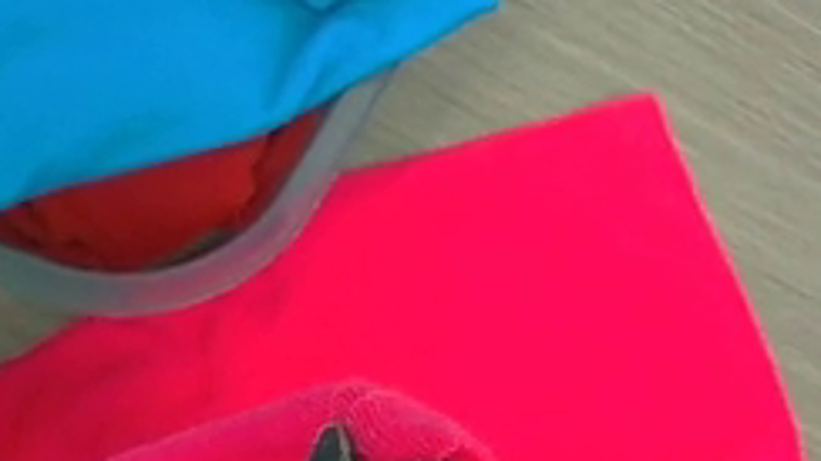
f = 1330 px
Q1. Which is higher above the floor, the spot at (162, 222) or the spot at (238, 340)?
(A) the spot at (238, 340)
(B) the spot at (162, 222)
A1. (B)

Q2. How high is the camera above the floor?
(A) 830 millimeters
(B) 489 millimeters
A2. (B)

